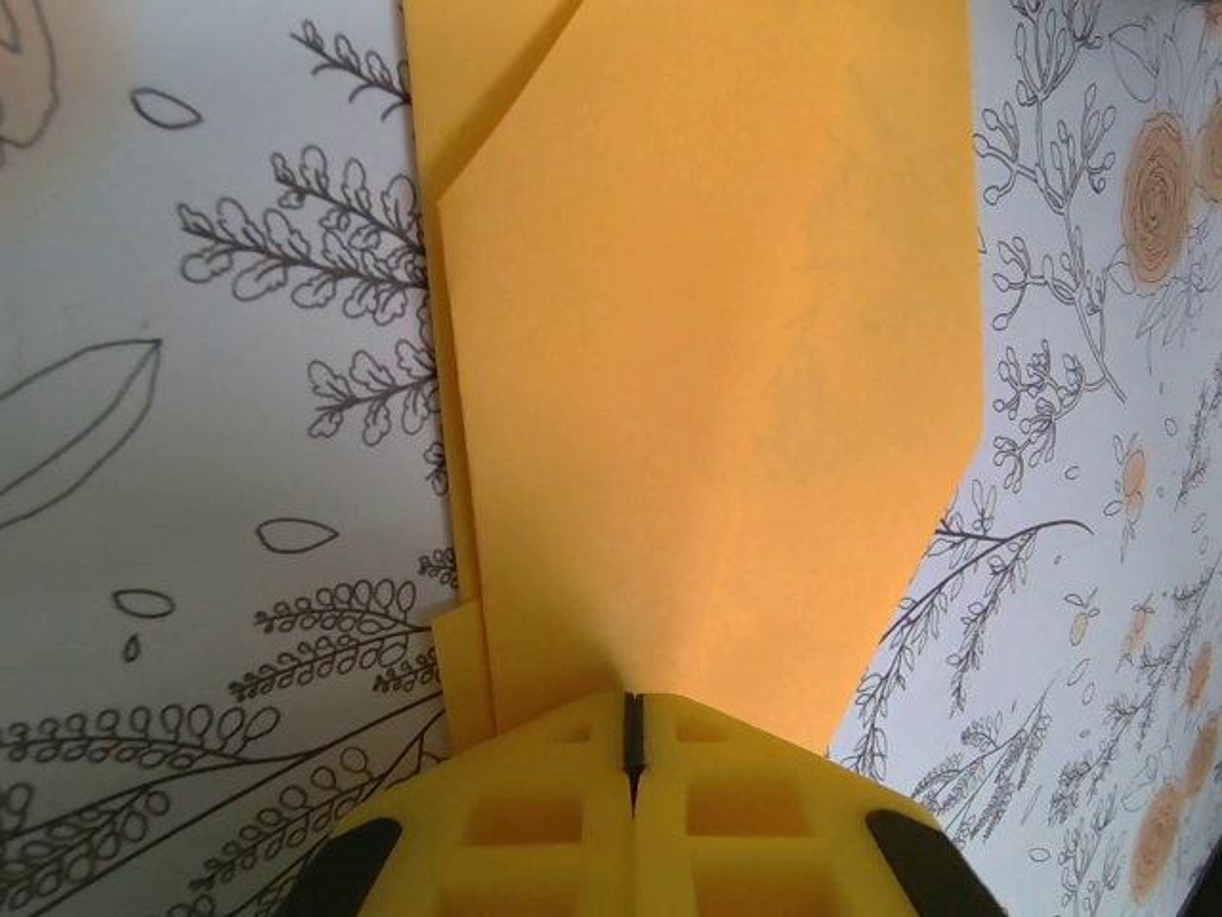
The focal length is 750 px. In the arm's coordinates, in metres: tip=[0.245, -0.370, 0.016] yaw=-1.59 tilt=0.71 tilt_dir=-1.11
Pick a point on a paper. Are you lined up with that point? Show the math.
Paper: pixel (701, 268)
Where the gripper would land if it went straight down: (618, 723)
Offset right in the picture: about 0.012 m
Offset up in the picture: about 0.057 m
Picture right, in the arm's axes = (cos(yaw), sin(yaw)) = (cos(-1.59), sin(-1.59)) = (-0.019, -1.000)
Picture up, in the arm's axes = (-sin(yaw), cos(yaw)) = (1.000, -0.019)
Move = offset right * picture right + offset up * picture up = 0.012 * (-0.019, -1.000) + 0.057 * (1.000, -0.019) = (0.057, -0.013) m
Target = tip + move = (0.245, -0.370) + (0.057, -0.013) = (0.302, -0.383) m
Length of the move = sqrt(0.057^2 + (-0.013)^2) = 0.058 m
Lined up (within 0.02 m)? 0.058 >= 0.02, so no
